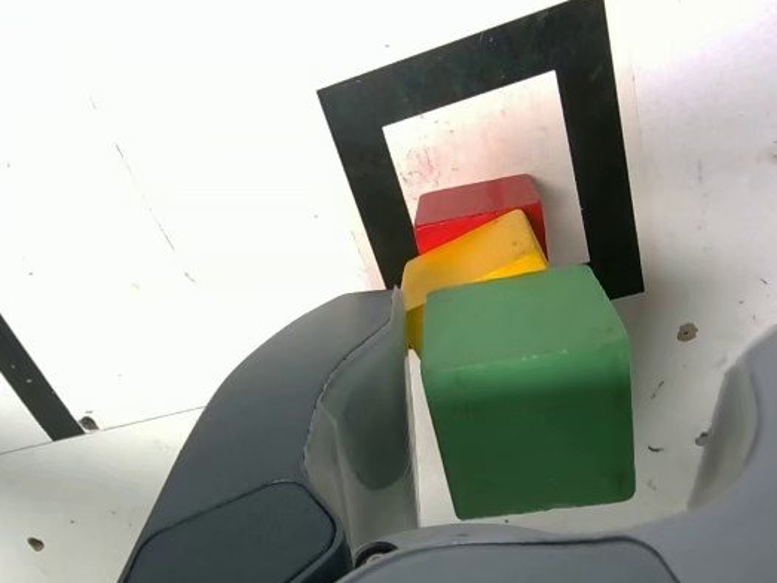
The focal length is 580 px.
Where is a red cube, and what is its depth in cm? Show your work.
Location: (477, 207)
Edges: (416, 214), (543, 214)
Size in pixels = 543 - 416 = 127 px
Physical size ~ 4.1 cm
Distance = focal length * physical size / size in pixels = 580 * 4.1 / 127 = 18.7 cm
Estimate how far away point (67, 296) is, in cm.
24.9
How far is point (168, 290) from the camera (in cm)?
24.4
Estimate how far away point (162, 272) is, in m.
0.240
